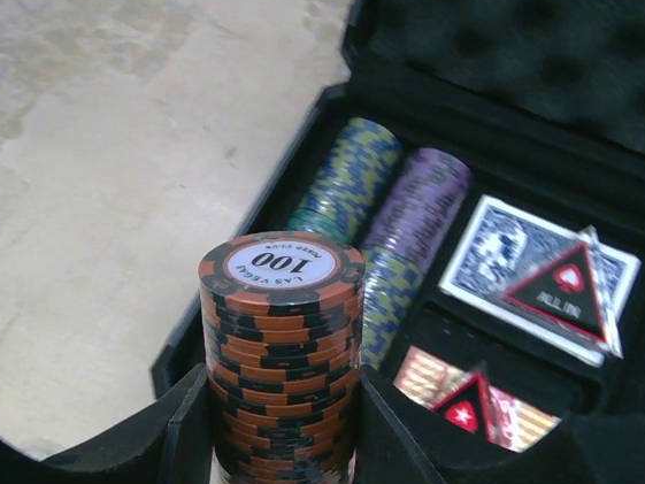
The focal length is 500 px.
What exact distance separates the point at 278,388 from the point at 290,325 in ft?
0.051

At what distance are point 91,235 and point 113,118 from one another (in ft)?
0.310

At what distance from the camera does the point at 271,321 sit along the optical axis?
4.05 inches

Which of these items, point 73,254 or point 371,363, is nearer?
point 371,363

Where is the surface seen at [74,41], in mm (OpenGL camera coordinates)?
(-205, 165, -399)

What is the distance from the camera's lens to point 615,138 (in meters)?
0.282

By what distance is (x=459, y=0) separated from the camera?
0.282 meters

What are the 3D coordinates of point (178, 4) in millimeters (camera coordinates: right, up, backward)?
(-119, 196, -405)

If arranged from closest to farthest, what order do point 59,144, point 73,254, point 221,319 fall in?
point 221,319 < point 73,254 < point 59,144

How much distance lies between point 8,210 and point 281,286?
1.075 ft

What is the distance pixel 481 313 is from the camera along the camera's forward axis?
28.5cm

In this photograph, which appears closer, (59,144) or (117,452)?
(117,452)

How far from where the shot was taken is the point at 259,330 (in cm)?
10.4

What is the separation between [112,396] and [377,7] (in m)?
0.284

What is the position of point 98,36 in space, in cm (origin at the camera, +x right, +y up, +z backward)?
(-18.5, 16.9, -39.9)

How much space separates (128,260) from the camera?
1.084 feet

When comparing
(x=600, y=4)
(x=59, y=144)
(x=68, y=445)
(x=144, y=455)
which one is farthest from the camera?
(x=59, y=144)

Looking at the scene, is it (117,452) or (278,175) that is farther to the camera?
(278,175)

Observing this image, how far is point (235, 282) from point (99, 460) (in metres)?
0.049

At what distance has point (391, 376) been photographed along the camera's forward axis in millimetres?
271

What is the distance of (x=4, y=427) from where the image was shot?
0.297 m

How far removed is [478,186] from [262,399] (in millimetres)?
234

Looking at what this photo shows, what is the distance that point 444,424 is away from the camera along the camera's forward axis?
0.299 feet
